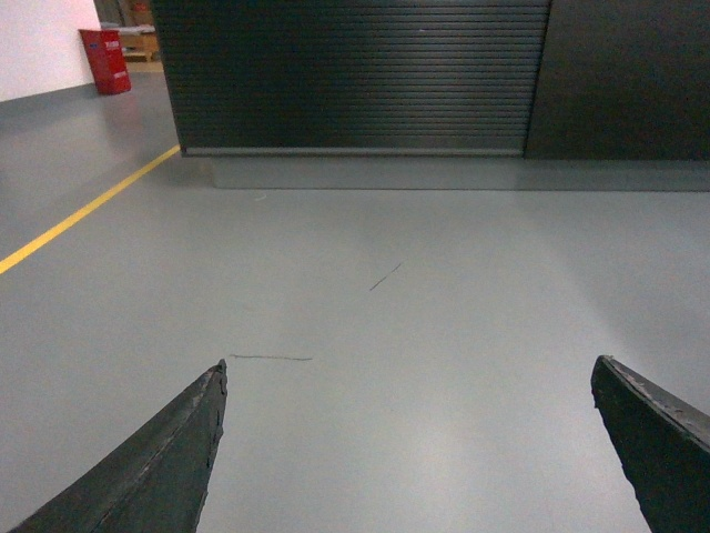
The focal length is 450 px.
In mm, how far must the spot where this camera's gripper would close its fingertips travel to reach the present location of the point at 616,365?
55

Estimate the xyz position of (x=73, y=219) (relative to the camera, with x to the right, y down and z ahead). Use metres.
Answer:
(-1.021, -0.202, 1.567)

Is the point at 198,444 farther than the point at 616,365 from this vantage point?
No

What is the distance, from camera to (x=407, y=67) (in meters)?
1.46

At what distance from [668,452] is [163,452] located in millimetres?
84

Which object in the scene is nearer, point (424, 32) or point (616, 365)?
point (616, 365)

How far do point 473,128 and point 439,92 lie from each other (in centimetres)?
16.9

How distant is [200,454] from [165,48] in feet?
5.52

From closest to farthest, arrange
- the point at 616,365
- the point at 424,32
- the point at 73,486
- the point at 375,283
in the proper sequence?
the point at 73,486
the point at 616,365
the point at 375,283
the point at 424,32

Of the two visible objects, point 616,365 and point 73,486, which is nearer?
point 73,486

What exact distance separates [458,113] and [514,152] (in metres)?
0.25

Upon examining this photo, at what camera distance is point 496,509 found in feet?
2.15

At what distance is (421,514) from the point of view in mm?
648

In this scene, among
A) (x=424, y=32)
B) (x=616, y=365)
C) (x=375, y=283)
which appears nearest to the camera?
(x=616, y=365)

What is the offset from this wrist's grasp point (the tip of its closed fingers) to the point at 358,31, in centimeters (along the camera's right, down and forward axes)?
(-2.4, -80.1, 131.3)

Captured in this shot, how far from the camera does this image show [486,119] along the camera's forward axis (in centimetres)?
152.7

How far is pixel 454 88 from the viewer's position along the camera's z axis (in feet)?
4.86

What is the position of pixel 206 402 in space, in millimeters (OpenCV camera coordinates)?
(-30, 24, 87)

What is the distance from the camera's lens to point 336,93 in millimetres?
1503

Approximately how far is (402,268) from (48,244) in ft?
3.67

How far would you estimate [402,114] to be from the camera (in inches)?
60.18

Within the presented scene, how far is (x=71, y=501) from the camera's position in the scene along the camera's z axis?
6.6 centimetres

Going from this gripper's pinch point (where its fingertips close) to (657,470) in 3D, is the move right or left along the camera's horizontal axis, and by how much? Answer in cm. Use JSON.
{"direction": "right", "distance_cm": 4.2}

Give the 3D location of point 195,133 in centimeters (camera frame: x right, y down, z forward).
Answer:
(-59.7, -50.8, 158.6)

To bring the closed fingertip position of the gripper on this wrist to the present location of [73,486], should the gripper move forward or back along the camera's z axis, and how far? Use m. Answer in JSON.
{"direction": "back", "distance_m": 0.036}

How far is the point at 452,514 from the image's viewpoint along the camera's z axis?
0.65 meters

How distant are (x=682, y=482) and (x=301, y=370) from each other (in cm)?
87.8
